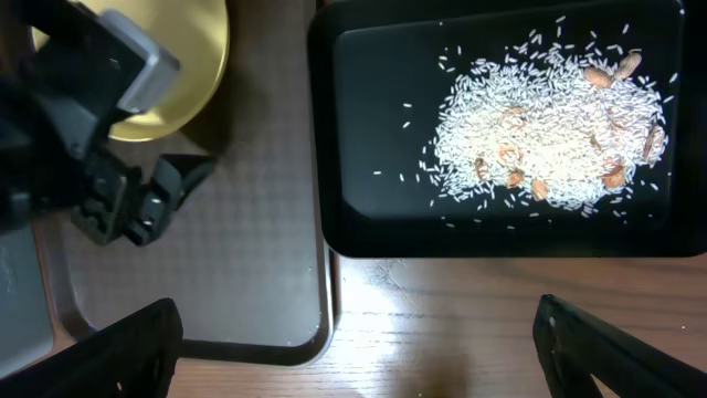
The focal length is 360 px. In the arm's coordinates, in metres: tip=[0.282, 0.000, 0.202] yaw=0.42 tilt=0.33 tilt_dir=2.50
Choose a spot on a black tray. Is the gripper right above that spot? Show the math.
Black tray: pixel (379, 40)
Going straight down, the gripper lands at: (393, 204)
Error right in the image ≈ -0.013 m
Error up in the image ≈ 0.132 m
Image right, in the arm's axes = (cos(yaw), sin(yaw)) = (cos(0.42), sin(0.42)) = (0.913, 0.408)
Image up, in the arm's axes = (-sin(yaw), cos(yaw)) = (-0.408, 0.913)
Move = error right × image right + error up × image up = -0.013 × (0.913, 0.408) + 0.132 × (-0.408, 0.913) = (-0.066, 0.115) m
Goal = tip + move = (0.282, 0.000) + (-0.066, 0.115) = (0.216, 0.115) m
Length of the move = √((-0.066)² + 0.115²) = 0.133 m
Lined up (within 0.02 m)? 0.133 ≥ 0.02, so no
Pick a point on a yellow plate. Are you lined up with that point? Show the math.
Yellow plate: pixel (185, 23)
Going straight down, the gripper lands at: (393, 204)
Error right in the image ≈ -0.182 m
Error up in the image ≈ 0.154 m
Image right, in the arm's axes = (cos(yaw), sin(yaw)) = (cos(0.42), sin(0.42)) = (0.913, 0.408)
Image up, in the arm's axes = (-sin(yaw), cos(yaw)) = (-0.408, 0.913)
Move = error right × image right + error up × image up = -0.182 × (0.913, 0.408) + 0.154 × (-0.408, 0.913) = (-0.229, 0.066) m
Goal = tip + move = (0.282, 0.000) + (-0.229, 0.066) = (0.053, 0.066) m
Length of the move = √((-0.229)² + 0.066²) = 0.238 m
Lined up (within 0.02 m)? 0.238 ≥ 0.02, so no
